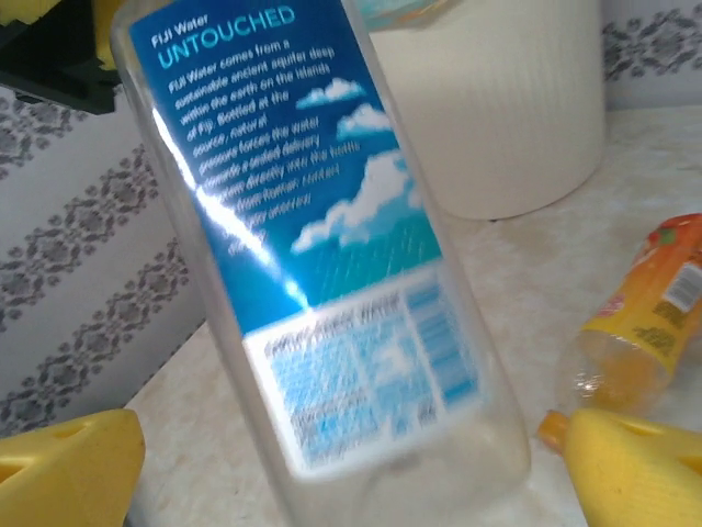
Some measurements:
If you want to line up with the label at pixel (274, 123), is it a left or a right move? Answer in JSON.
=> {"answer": "left"}
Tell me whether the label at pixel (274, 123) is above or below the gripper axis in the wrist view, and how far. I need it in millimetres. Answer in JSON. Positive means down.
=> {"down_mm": -62}
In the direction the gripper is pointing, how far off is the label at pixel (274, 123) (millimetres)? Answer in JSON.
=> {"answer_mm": 13}
